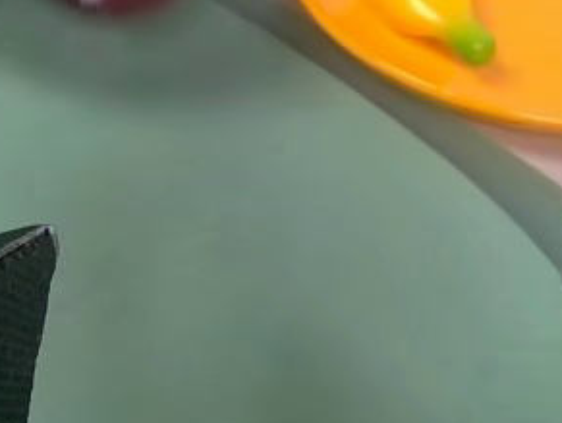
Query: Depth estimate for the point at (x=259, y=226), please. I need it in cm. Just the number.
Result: 22.4
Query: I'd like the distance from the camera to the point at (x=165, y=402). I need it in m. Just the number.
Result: 0.188
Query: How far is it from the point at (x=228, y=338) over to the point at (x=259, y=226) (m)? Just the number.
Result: 0.038
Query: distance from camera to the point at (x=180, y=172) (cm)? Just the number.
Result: 23.5
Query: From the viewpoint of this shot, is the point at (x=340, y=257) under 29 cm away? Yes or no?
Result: Yes
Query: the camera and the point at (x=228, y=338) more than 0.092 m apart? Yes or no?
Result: Yes
